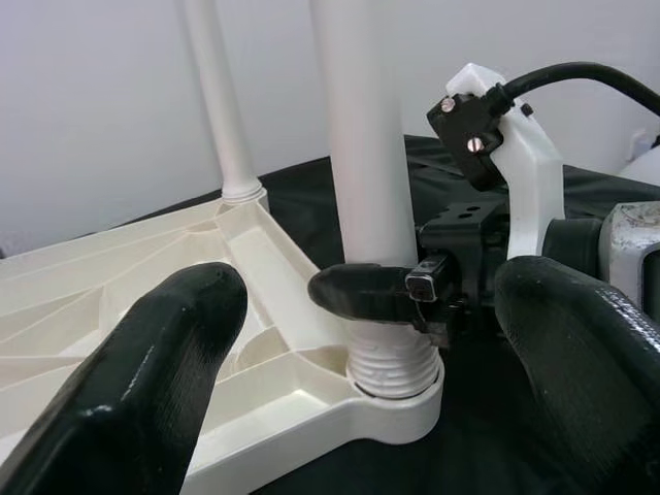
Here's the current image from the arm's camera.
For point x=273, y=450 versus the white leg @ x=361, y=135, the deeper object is point x=273, y=450.
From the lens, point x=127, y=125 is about fifty-two centimetres away.
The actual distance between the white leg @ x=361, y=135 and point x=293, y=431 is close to fifteen centimetres.
